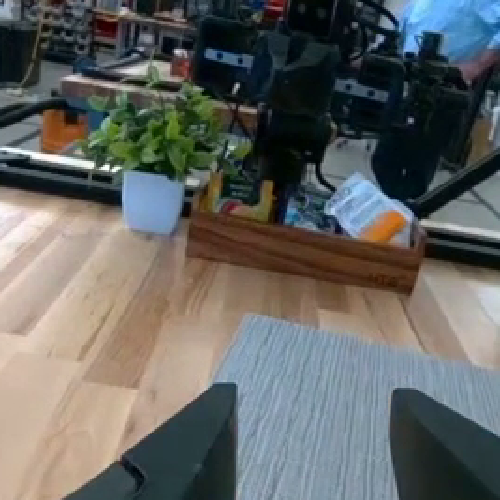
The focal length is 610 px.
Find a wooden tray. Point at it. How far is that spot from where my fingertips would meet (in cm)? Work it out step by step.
Where the fingertips would meet: pixel (328, 417), depth: about 11.0 cm
Wooden tray: pixel (306, 248), depth: about 62.3 cm
Forward = object depth - fingertip depth = 62.3 - 11.0 = 51.3 cm
Right of the fingertips: about 2.5 cm
Down from the fingertips: about -8.4 cm
Distance = sqrt(forward^2 + right^2 + down^2) = sqrt(51.3^2 + 2.5^2 + (-8.4)^2) = 52.0 cm
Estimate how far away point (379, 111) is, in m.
0.558
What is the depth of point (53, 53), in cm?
461.2
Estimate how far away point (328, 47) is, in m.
0.525
